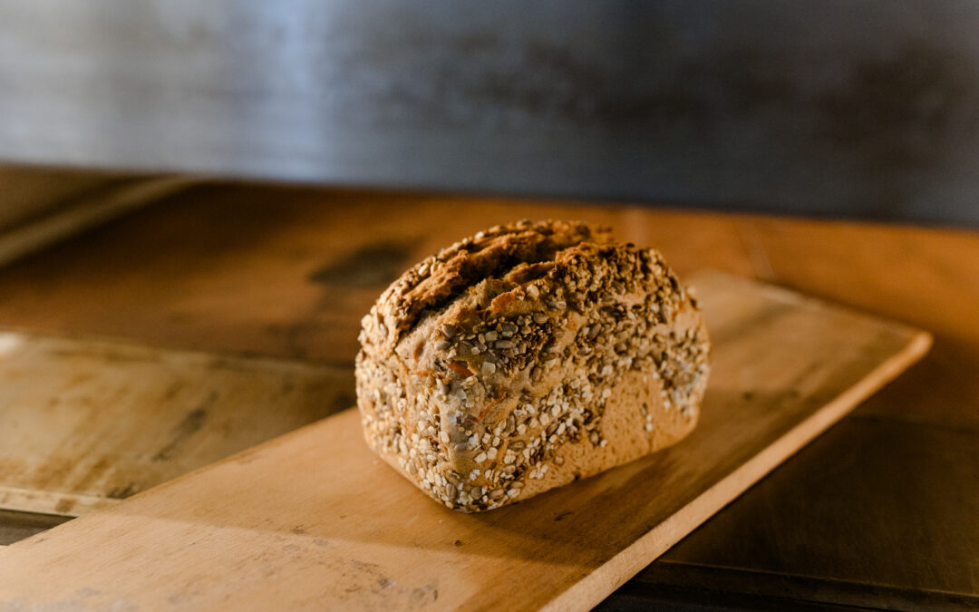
How far is the loaf of bread @ x=529, y=362 from me, looking through this camera? I need it in inches. Reply in plain English.
The estimated depth of the loaf of bread @ x=529, y=362 from the camera is 23 inches.
